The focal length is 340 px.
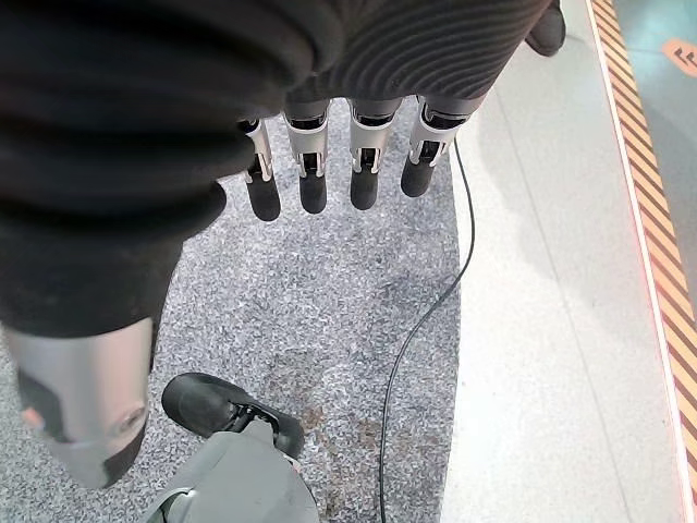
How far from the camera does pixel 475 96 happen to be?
11.1cm

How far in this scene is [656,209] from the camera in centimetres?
77.4

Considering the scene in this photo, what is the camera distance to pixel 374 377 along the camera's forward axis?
1.722ft

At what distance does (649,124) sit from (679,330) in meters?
0.576

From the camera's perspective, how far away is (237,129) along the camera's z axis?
2.39 inches

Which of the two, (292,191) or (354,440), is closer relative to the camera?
(354,440)

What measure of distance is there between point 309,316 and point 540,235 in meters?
0.498

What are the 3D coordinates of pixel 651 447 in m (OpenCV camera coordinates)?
(0.524, 0.273, 0.572)

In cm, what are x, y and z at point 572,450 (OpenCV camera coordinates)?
(37.3, 26.4, 54.8)

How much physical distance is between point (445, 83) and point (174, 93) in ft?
0.271

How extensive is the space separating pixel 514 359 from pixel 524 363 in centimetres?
1.8

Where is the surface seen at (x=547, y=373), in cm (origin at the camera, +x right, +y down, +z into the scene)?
(35.8, 15.4, 58.7)

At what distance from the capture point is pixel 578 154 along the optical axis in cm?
80.9

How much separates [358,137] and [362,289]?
42.6 centimetres

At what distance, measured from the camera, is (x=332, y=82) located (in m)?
0.095

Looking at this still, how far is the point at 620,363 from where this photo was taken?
0.621 m

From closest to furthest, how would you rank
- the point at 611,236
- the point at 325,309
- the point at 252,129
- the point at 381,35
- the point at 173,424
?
the point at 381,35
the point at 252,129
the point at 173,424
the point at 325,309
the point at 611,236

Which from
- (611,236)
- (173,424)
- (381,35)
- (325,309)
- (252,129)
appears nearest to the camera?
(381,35)

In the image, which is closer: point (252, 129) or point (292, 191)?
point (252, 129)

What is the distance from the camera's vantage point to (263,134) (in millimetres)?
129

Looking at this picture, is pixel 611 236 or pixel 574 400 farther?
pixel 611 236

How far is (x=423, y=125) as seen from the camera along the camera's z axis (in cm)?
13.5

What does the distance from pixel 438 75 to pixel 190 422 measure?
0.473m
